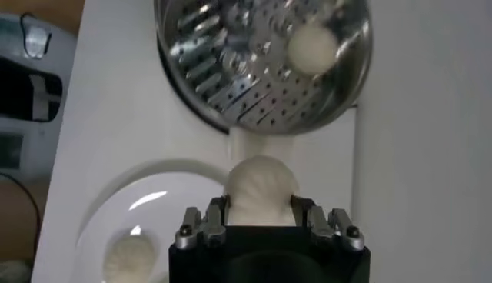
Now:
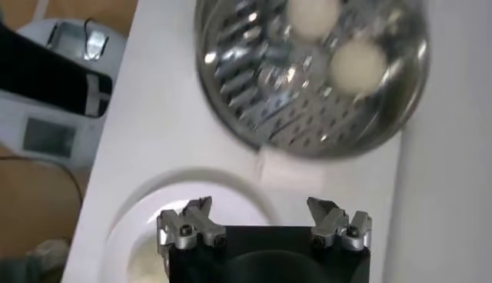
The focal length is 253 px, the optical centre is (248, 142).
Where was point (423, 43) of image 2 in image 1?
[367, 24]
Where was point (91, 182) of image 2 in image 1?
[52, 185]
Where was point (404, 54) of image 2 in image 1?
[351, 36]
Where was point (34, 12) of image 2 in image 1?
out of view
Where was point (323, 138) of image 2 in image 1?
[287, 116]
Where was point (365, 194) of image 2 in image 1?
[328, 169]
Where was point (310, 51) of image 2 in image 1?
[268, 36]
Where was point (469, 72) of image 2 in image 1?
[406, 52]
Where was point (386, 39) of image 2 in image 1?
[335, 23]
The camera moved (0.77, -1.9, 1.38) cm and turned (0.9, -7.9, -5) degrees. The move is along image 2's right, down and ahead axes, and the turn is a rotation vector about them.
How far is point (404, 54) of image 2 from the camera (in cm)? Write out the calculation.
Match in image 1: (351, 36)
Lens distortion: small
Without the rotation = (351, 36) rotated by (-0.9, 7.9, 5) degrees = (403, 45)
Parallax in y = 45 - 54 = -9 px, too small to triangulate
Depth: about 33.7 cm
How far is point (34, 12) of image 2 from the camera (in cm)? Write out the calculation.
Match in image 1: out of view, so can't triangulate
Depth: about 105.9 cm
